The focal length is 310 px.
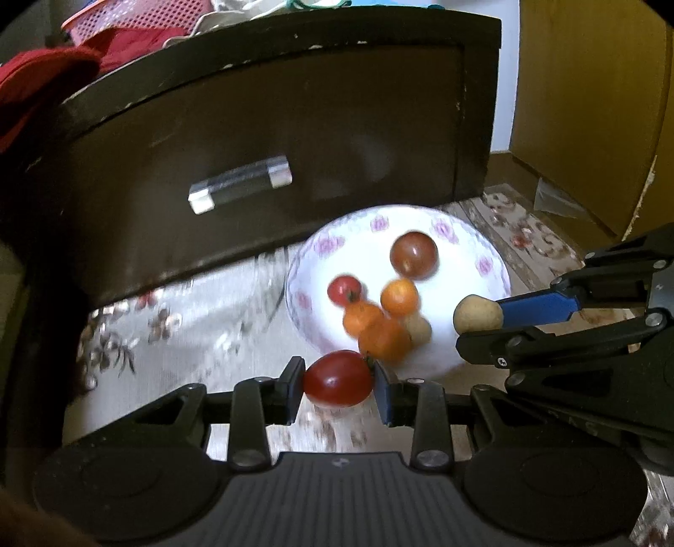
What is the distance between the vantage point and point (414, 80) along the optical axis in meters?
0.227

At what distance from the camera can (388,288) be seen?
230mm

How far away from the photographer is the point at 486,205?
1.078ft

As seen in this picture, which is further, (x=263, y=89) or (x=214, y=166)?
(x=214, y=166)

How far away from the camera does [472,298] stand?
0.156 meters

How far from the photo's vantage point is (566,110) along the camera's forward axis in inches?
19.70

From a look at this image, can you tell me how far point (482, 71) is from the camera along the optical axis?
0.226 meters

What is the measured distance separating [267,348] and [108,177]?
0.206 metres

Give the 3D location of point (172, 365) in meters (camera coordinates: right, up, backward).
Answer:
(-0.148, -0.065, -0.246)

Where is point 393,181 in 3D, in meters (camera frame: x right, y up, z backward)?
(0.055, 0.112, -0.304)

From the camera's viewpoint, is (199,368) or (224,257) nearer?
(199,368)

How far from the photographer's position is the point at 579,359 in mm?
83

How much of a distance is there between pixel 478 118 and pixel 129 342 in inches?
16.70

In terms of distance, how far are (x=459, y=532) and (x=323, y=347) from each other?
181 mm

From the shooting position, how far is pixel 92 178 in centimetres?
19.5

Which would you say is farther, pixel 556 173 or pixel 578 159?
pixel 556 173

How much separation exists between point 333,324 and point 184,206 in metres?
0.170

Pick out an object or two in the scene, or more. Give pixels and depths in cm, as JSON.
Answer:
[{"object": "oval red tomato", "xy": [338, 379], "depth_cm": 13.9}]
